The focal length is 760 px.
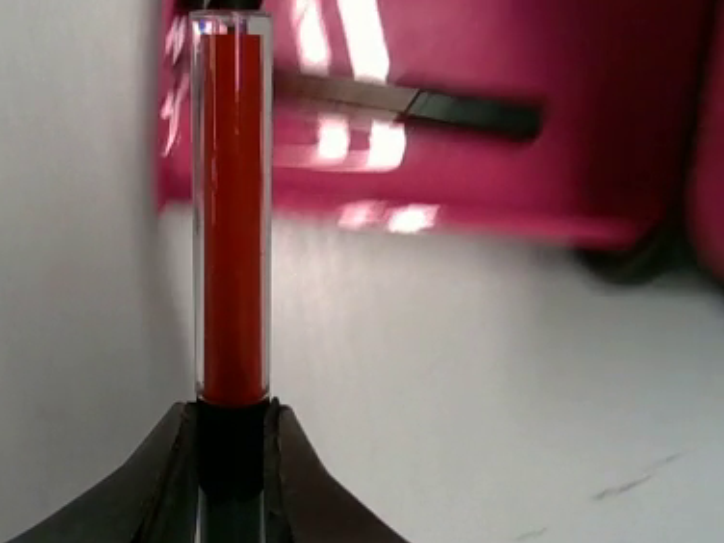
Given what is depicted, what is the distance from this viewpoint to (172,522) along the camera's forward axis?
0.288ft

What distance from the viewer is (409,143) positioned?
0.234 meters

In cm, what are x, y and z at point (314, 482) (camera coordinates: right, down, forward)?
(-0.6, 2.8, 10.0)

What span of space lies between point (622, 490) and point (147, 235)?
7.43 inches

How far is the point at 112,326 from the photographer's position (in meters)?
0.226

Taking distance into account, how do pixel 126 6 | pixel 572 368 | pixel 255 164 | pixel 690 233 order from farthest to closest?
1. pixel 572 368
2. pixel 126 6
3. pixel 690 233
4. pixel 255 164

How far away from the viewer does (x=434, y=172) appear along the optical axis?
0.235 m

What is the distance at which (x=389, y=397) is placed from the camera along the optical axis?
0.251m

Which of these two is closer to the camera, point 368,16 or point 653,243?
point 653,243

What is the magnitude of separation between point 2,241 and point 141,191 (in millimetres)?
44

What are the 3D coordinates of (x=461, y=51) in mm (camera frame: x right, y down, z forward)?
(28, -64, 234)

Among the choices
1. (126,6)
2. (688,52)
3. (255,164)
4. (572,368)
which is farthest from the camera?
(572,368)

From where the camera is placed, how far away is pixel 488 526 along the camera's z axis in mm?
265

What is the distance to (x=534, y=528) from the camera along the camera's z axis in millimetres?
269

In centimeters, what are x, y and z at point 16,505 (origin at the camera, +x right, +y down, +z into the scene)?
(-11.0, 7.4, 22.3)

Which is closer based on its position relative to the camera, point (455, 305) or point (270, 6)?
point (270, 6)

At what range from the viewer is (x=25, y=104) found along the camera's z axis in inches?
8.42

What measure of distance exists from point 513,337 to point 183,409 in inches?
5.85

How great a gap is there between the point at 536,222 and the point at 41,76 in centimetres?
14.6

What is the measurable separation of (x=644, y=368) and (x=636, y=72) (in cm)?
10.0

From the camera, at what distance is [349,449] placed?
0.249m

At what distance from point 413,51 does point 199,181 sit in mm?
120
